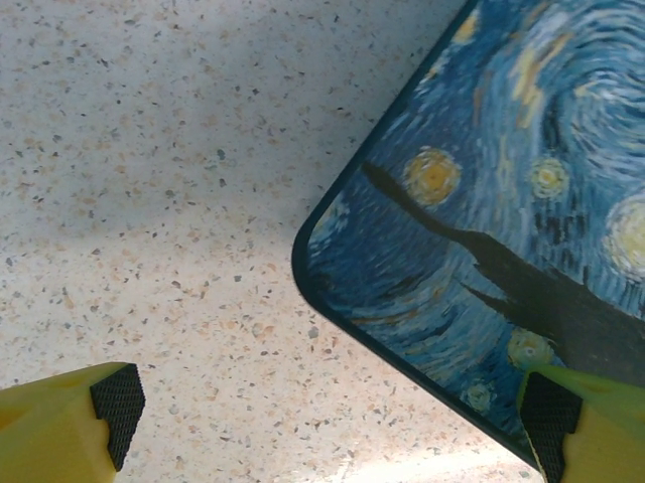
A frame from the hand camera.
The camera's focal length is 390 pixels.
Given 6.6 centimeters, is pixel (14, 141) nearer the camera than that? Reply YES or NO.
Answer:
NO
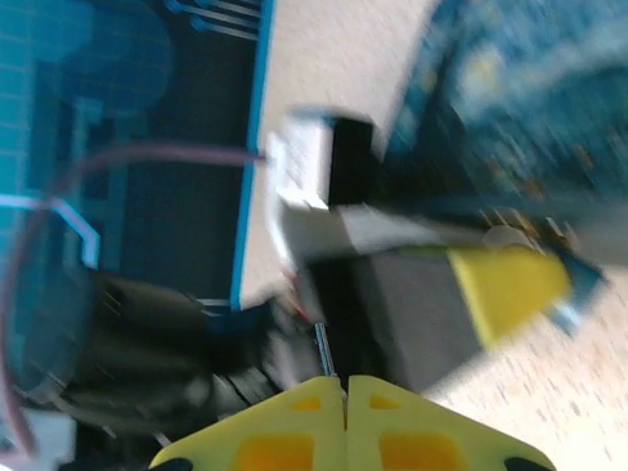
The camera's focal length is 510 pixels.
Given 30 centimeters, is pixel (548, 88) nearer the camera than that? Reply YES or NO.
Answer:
YES
